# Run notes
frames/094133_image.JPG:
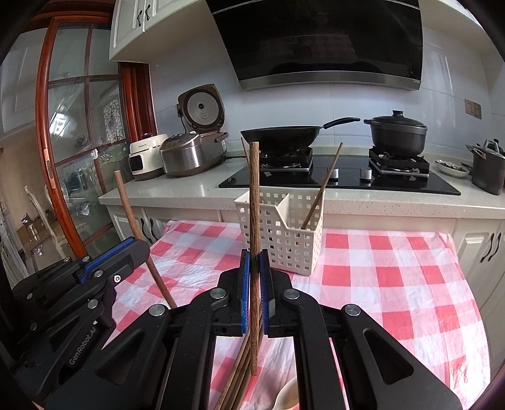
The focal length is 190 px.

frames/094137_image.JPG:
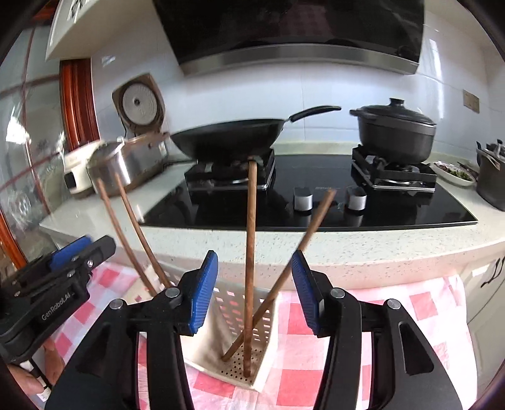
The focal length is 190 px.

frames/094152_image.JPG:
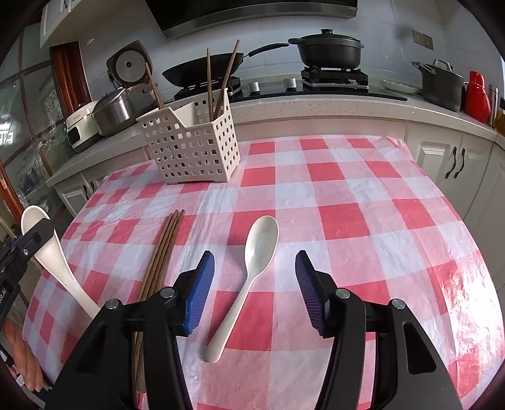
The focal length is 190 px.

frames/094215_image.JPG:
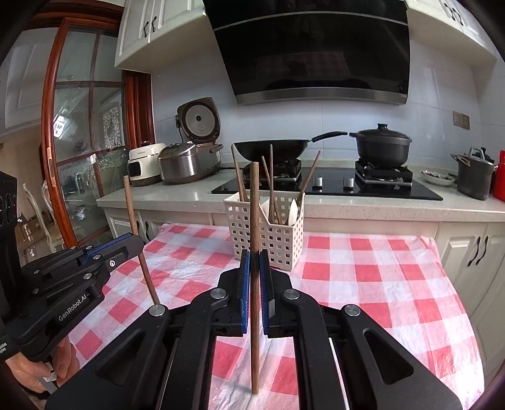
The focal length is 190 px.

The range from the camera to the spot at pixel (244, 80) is 82 centimetres.
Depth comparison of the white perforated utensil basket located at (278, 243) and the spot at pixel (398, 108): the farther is the spot at pixel (398, 108).
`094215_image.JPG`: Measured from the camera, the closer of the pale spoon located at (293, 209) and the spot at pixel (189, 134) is the pale spoon located at (293, 209).
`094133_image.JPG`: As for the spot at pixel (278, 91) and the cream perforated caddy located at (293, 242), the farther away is the spot at pixel (278, 91).
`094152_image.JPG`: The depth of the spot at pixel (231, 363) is 12 centimetres.
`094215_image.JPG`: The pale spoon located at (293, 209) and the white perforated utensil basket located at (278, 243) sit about 7 centimetres from each other.
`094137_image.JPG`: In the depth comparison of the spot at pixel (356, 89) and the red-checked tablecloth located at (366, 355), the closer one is the red-checked tablecloth located at (366, 355).
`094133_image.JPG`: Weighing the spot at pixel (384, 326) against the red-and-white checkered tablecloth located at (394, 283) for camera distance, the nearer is the spot at pixel (384, 326).
